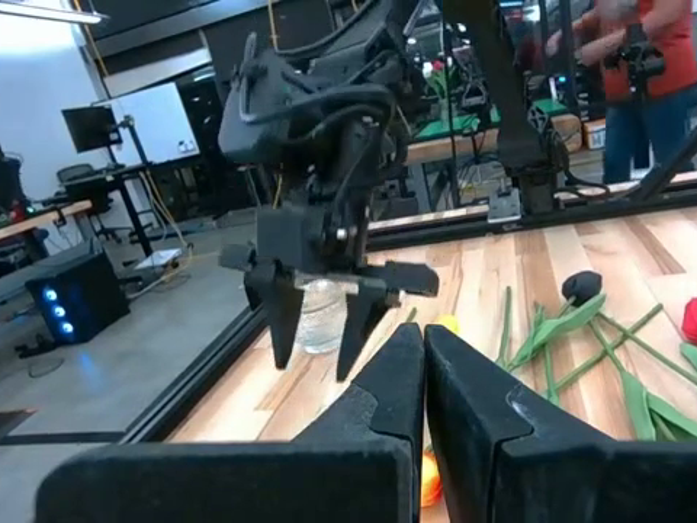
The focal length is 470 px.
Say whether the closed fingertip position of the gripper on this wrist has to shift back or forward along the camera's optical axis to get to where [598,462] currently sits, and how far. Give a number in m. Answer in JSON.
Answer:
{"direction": "back", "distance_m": 0.074}

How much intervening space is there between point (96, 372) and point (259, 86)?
287.9cm

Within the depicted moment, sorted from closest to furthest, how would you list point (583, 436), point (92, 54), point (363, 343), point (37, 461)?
point (583, 436) < point (363, 343) < point (37, 461) < point (92, 54)

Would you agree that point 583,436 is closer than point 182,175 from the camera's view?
Yes

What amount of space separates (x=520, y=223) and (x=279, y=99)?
1.638ft

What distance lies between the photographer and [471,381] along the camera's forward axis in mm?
74

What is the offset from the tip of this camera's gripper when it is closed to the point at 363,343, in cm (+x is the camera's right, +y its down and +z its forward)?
(-0.5, 4.5, 26.3)

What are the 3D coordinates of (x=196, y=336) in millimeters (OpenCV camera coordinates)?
(-914, 453, 2899)

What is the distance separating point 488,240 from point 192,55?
538.9 cm

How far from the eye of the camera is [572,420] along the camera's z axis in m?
0.061

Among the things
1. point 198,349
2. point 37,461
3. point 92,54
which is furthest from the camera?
point 92,54

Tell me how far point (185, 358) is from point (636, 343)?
2.583 m

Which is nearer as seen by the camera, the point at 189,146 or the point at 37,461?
the point at 37,461

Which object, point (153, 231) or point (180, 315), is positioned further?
point (153, 231)

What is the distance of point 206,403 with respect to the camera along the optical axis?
0.476 metres

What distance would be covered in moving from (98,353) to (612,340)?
3208 mm

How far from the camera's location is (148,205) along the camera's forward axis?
5339 mm

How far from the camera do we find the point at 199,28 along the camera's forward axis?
16.926 feet

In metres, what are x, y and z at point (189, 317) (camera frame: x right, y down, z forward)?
(-1.066, 0.378, 3.231)

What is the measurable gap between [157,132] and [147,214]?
0.898 m

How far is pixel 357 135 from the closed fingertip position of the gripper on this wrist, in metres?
0.251

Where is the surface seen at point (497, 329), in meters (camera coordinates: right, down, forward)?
(0.150, 0.068, 0.465)

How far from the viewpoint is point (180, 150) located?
17.415 ft

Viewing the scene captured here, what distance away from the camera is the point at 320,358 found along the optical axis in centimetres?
50.3

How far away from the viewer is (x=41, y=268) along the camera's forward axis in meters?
3.324

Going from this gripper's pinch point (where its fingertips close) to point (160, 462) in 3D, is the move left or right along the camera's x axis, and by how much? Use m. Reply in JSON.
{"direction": "left", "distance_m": 0.031}

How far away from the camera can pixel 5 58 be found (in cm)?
446.5
